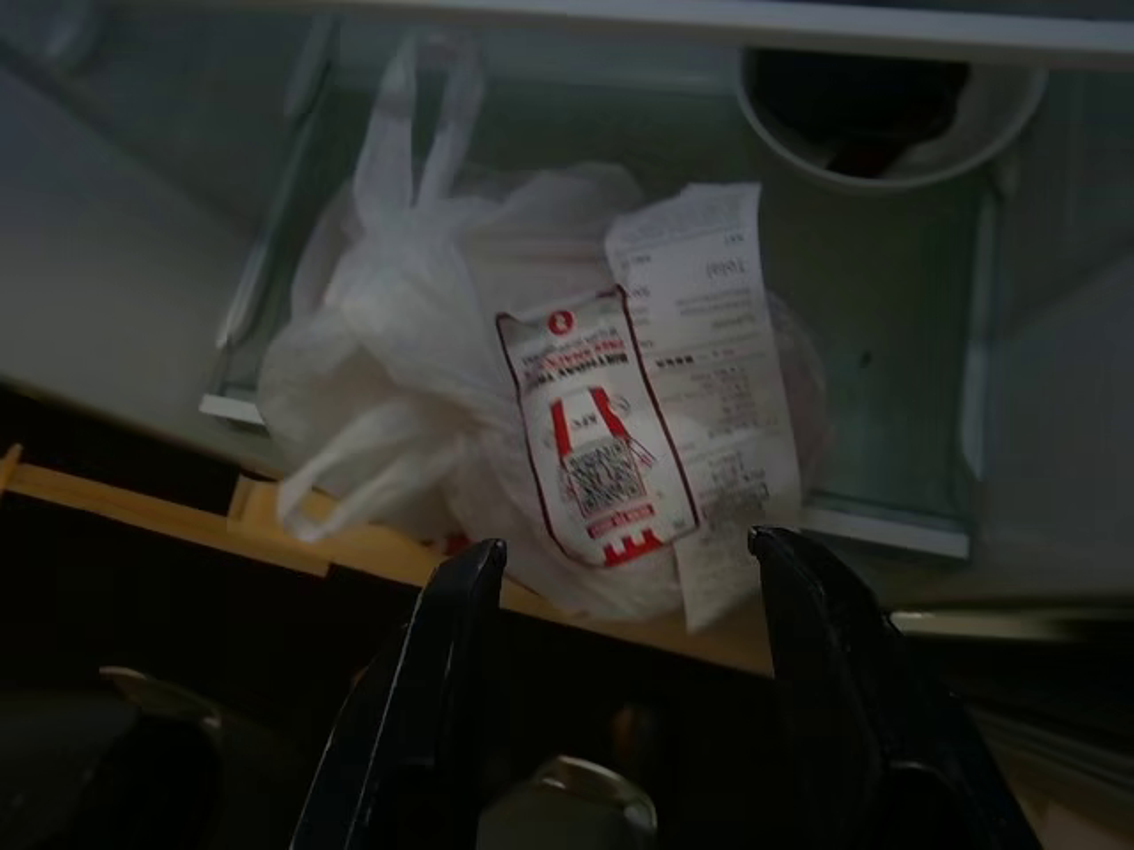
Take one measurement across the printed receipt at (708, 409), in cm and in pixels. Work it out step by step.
Physical size ~ 16.7 cm
Endpoints: (679, 195), (736, 602)
Size in pixels = sqrt((736 - 679)**2 + (602 - 195)**2) = 411 px
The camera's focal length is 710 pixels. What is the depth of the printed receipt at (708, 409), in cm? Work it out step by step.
Depth = focal length * physical size / size in pixels = 710 * 16.7 / 411 = 28.8 cm
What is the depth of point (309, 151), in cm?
49.8
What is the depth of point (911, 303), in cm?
41.4
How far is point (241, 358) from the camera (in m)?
0.473
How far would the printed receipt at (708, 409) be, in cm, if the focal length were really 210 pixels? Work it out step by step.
Depth = focal length * physical size / size in pixels = 210 * 16.7 / 411 = 8.5 cm
